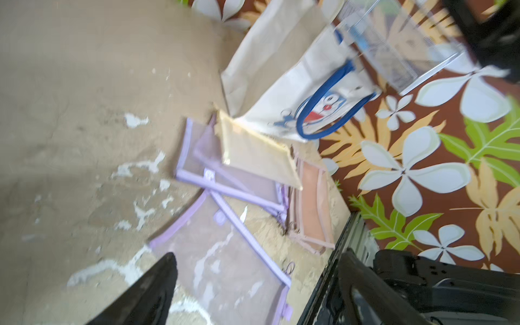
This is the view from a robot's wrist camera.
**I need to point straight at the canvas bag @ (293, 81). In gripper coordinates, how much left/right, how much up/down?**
It's 6.4 cm to the right and 5.7 cm up in the gripper's frame.

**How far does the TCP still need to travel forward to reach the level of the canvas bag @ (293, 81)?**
It's 30.1 cm.

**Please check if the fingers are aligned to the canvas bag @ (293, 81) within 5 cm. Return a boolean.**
False

